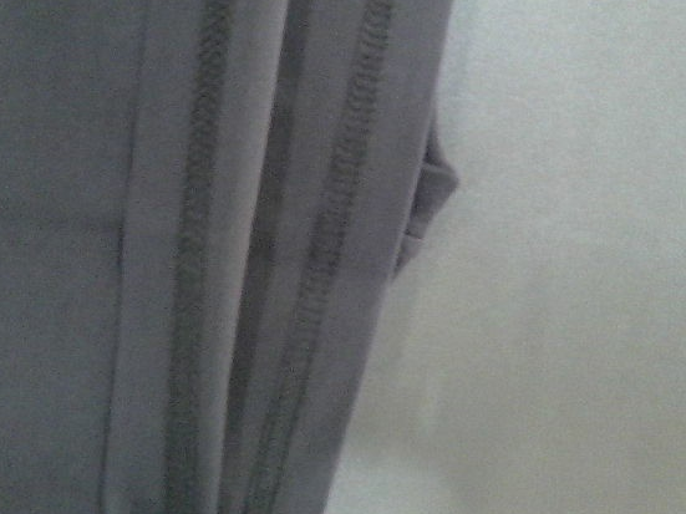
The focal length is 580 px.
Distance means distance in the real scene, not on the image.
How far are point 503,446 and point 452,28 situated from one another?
0.375 ft

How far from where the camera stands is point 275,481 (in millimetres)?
149

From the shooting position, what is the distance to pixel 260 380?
0.475ft

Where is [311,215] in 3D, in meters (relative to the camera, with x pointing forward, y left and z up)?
(0.142, 0.008, 0.010)

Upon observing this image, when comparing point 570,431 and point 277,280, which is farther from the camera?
point 570,431

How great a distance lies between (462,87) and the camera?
15.0cm

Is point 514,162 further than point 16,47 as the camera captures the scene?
Yes

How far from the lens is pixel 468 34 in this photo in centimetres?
14.9

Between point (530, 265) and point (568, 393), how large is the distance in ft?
0.129

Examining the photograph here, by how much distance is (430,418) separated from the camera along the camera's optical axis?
0.158 m

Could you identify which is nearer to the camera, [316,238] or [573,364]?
[316,238]

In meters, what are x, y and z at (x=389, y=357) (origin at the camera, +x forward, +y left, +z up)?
(0.154, -0.012, -0.027)

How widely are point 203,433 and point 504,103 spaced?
0.114m

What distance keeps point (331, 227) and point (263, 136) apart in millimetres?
28

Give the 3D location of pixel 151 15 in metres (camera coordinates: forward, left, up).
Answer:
(0.130, 0.044, 0.055)

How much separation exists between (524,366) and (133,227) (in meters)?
0.110

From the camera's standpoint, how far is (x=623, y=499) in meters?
0.173

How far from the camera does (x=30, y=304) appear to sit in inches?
5.22

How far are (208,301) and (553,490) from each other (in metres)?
0.113

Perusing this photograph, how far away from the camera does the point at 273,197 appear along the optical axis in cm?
14.0

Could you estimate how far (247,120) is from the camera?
13.3cm
